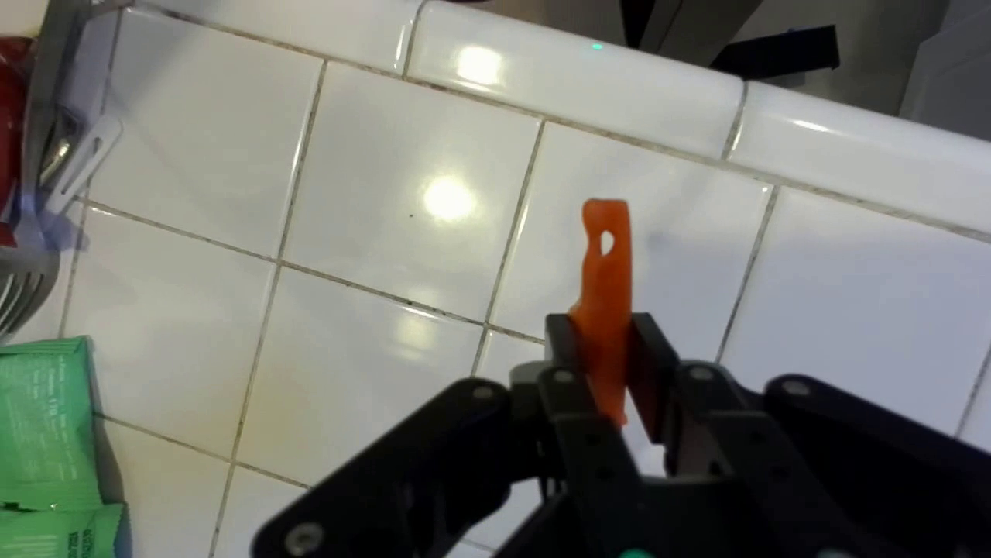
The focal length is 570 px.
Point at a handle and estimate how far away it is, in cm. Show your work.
Pixel: (608, 271)
Edges: (570, 311), (631, 313)
Apparent span = sqrt((631 - 570)^2 + (313 - 311)^2) = 61 px
True span: about 1.7 cm
Depth = focal length * true span / apparent span = 570 * 1.7 / 61 = 15.9 cm
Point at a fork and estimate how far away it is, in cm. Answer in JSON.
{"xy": [33, 260], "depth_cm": 30.3}
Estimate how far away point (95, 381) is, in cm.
31.4
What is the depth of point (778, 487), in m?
0.08
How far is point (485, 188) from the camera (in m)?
0.28
